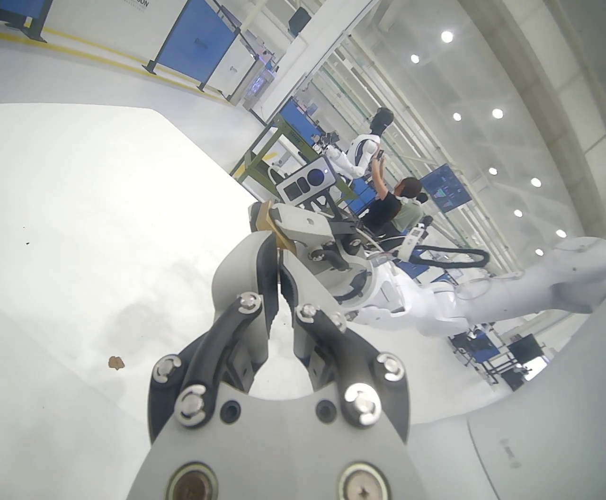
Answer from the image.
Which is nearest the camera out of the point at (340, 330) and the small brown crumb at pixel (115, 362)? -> the point at (340, 330)
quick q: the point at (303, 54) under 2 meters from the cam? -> no
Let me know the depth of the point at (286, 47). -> 4.11 meters
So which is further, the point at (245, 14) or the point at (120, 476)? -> the point at (245, 14)
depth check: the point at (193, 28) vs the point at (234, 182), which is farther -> the point at (193, 28)
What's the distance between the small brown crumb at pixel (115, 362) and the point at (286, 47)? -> 5.59 meters
